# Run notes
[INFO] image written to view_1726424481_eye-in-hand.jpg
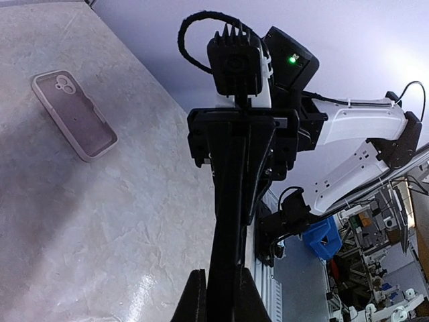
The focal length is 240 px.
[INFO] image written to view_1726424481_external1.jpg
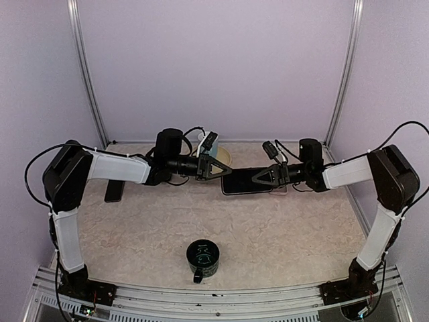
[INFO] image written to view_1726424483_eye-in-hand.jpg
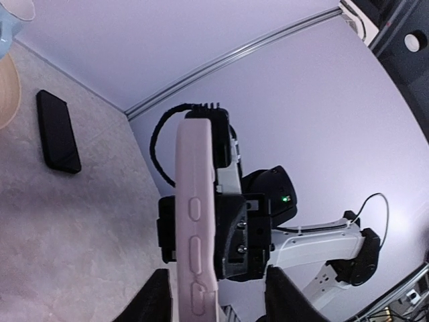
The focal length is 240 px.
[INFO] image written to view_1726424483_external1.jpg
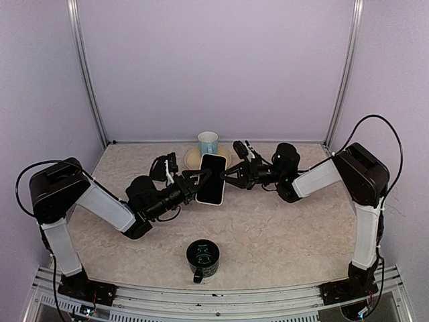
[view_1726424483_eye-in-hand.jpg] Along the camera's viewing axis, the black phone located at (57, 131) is 0.324 m out.
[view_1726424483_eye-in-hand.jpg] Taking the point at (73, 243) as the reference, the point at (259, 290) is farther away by 0.416 m.
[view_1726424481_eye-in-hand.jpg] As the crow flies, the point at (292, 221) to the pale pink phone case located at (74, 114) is 0.480 m.
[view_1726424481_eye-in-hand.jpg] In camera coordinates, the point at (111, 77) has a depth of 0.408 m.
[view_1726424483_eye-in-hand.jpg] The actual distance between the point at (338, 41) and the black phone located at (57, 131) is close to 0.943 m.
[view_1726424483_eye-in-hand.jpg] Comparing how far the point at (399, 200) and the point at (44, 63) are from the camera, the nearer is the point at (44, 63).
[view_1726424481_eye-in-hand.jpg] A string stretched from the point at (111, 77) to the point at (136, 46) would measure 0.233 m.
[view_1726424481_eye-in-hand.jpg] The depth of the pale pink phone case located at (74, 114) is 0.290 m.
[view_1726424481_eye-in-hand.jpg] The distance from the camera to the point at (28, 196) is 0.193 m.
